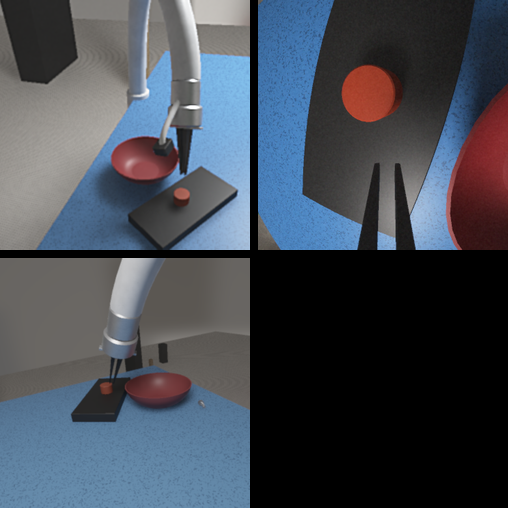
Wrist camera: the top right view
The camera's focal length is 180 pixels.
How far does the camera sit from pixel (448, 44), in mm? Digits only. 119
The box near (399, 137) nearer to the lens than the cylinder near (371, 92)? Nope
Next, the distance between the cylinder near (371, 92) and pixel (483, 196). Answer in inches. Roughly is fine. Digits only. 5
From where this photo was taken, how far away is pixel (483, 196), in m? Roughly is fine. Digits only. 0.14
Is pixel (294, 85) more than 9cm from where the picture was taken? Yep
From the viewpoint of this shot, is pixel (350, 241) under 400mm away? Yep
